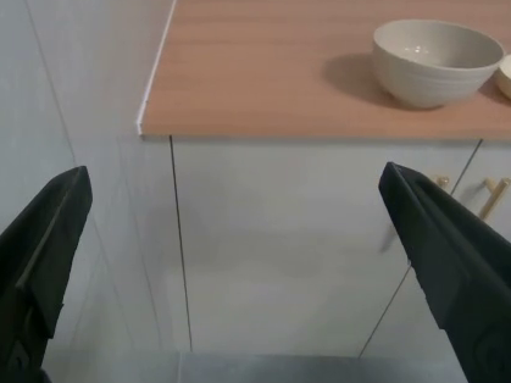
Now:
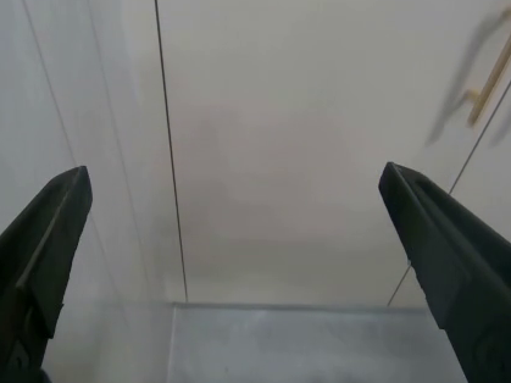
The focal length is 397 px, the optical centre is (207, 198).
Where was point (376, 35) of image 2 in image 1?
[332, 197]
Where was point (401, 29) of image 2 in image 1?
[351, 193]
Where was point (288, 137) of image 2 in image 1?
[270, 252]
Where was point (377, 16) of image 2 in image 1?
[332, 186]
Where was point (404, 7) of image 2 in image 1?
[351, 182]
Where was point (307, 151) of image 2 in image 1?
[286, 261]
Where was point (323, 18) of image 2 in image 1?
[293, 187]
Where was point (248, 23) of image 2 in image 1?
[238, 189]
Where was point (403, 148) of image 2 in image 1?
[359, 260]
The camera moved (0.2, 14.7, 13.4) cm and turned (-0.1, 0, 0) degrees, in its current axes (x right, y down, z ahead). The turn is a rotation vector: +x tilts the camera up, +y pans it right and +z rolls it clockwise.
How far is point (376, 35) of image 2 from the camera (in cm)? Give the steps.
Match in image 1: (332, 197)
Lens distortion: small
Corrected for the turn = (332, 197) rotated by (0.1, 0, 0) degrees = (332, 196)
Disparity in y = 196 - 35 = 161 px
Pixels from centre = 196 - 198 = -2 px
Depth = (focal length * move down - pixels from centre * move ahead) / disparity = (397 * 14.7 - (-2) * 13.4) / 161 = (5835.9 - (-26.8)) / 161 = 5862.7 / 161 = 36.4 cm
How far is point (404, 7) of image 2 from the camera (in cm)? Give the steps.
Match in image 1: (351, 182)
Lens distortion: small
Corrected for the turn = (351, 182) rotated by (0.1, 0, 0) degrees = (351, 181)
Disparity in y = 181 - 7 = 174 px
Pixels from centre = 181 - 198 = -17 px
Depth = (focal length * move down - pixels from centre * move ahead) / disparity = (397 * 14.7 - (-17) * 13.4) / 174 = (5835.9 - (-227.8)) / 174 = 6063.7 / 174 = 34.8 cm
